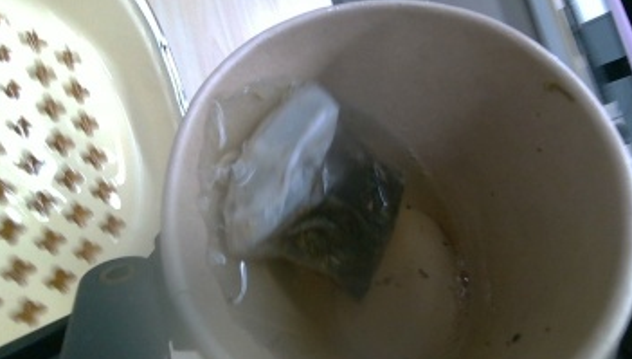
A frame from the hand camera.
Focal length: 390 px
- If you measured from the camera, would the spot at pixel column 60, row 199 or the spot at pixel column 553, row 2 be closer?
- The spot at pixel column 60, row 199
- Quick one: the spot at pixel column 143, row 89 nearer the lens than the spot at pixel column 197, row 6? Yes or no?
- Yes
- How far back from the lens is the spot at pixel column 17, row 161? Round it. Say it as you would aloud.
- Thirteen centimetres
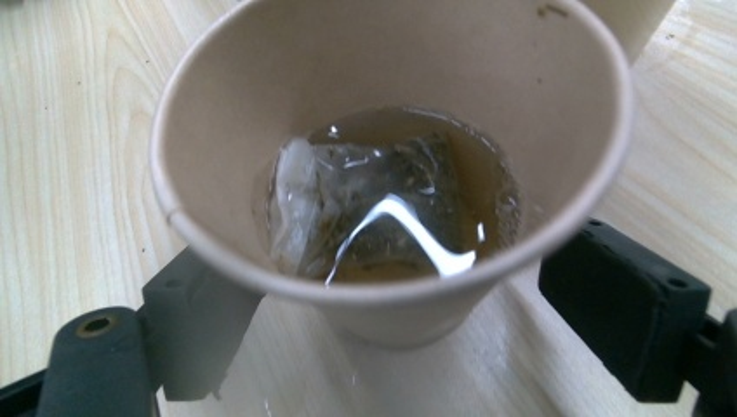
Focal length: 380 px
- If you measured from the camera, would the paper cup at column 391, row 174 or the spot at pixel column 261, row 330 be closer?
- The paper cup at column 391, row 174
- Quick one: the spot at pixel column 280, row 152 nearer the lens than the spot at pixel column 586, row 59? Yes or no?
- No
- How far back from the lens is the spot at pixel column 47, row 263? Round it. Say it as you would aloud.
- Fifteen centimetres
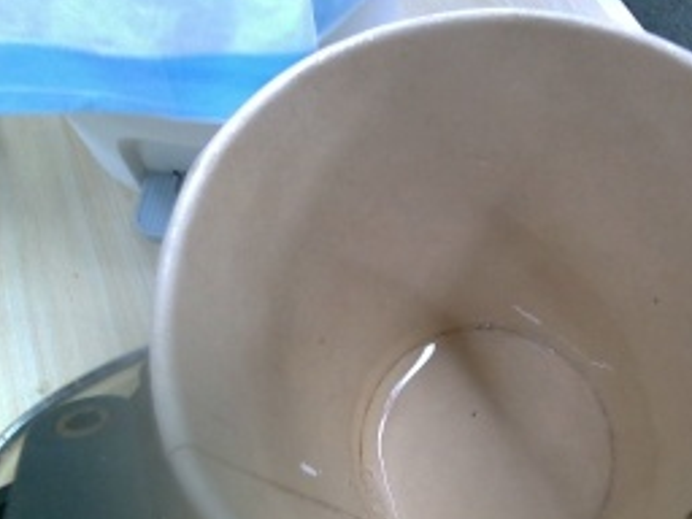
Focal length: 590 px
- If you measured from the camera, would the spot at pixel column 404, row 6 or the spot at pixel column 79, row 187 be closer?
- The spot at pixel column 79, row 187
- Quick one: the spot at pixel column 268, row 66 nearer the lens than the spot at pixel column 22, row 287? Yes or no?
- Yes
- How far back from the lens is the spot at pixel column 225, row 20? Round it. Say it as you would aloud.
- Fifteen centimetres
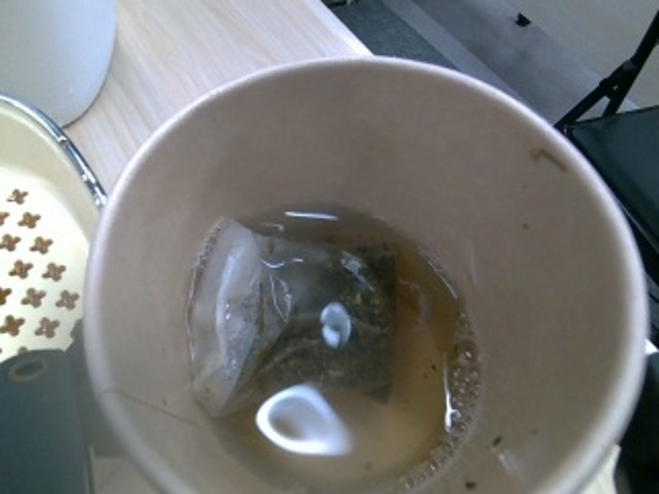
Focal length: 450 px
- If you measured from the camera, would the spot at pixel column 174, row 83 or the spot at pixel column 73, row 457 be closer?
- The spot at pixel column 73, row 457
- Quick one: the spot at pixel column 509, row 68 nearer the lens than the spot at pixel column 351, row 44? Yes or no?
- No
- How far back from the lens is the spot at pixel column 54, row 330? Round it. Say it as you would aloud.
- Fourteen centimetres
